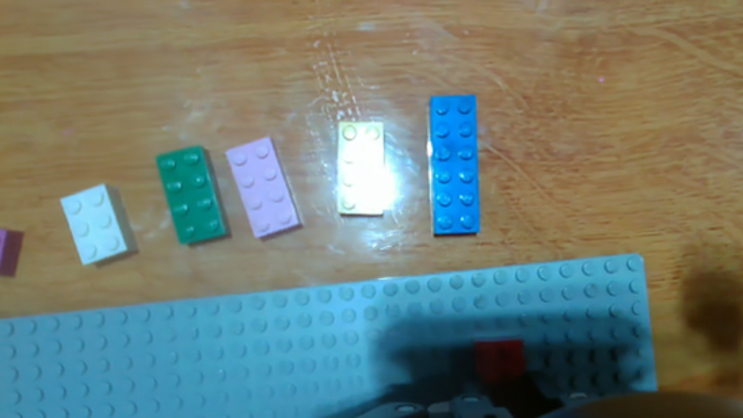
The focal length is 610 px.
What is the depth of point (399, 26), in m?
0.225
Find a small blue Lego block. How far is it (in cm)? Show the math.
Pixel: (453, 160)
Endpoints: (451, 97), (456, 234)
Size in pixels = sqrt((456 - 451)^2 + (234 - 97)^2) = 137 px
Physical size ≈ 4.8 cm
Distance = focal length * physical size / size in pixels = 610 * 4.8 / 137 = 21.4 cm
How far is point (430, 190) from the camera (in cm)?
22.4
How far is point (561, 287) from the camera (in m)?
0.223
